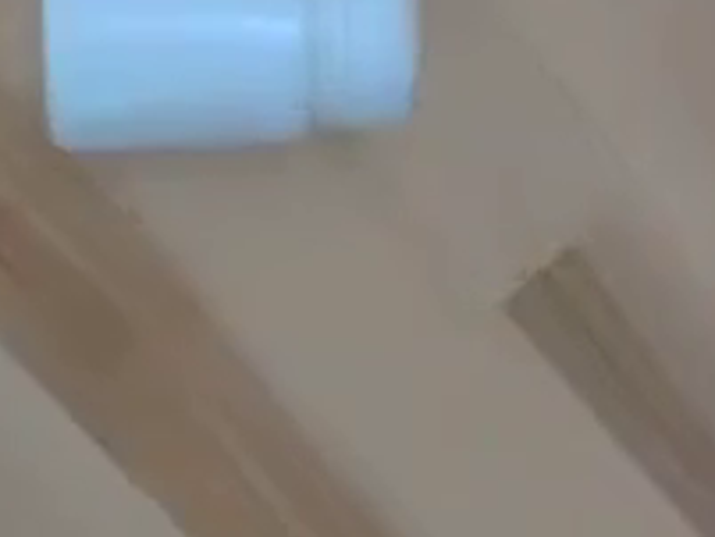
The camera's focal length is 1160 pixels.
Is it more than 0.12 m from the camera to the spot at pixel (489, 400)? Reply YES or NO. YES.
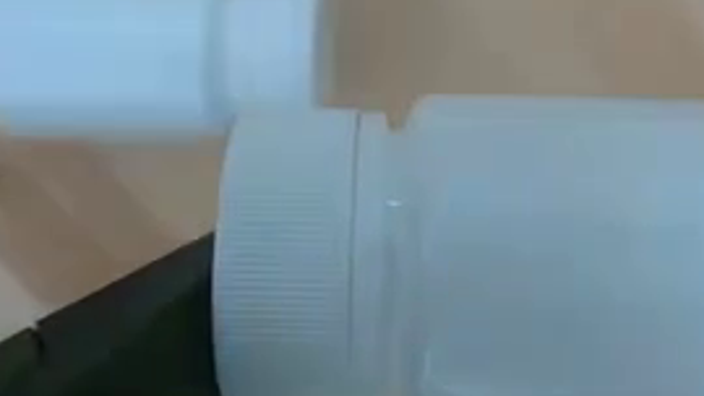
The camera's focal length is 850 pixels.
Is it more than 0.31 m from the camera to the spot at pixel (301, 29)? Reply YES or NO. NO.
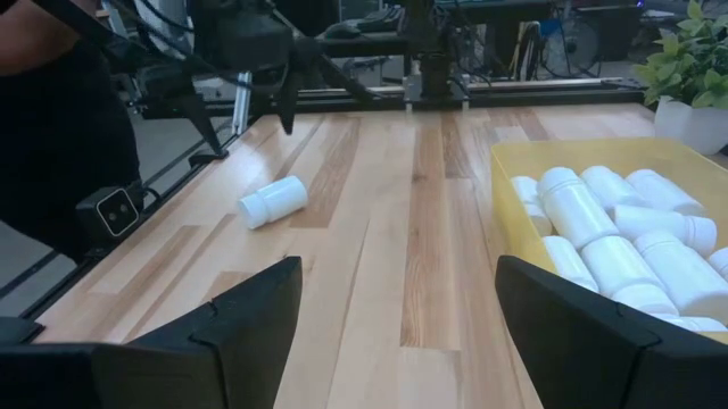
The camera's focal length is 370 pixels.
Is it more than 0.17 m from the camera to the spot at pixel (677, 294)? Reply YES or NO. YES.
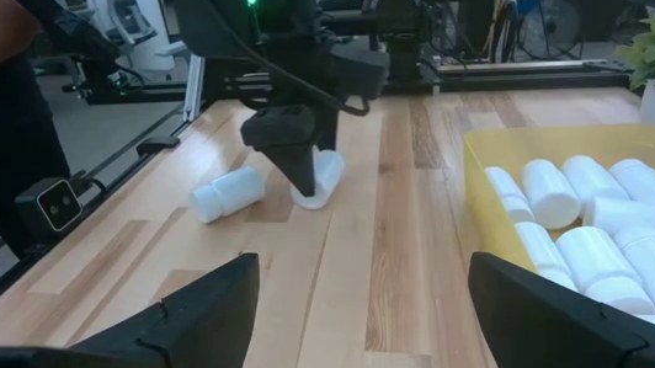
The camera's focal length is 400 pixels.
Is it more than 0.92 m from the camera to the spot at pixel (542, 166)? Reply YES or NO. NO.
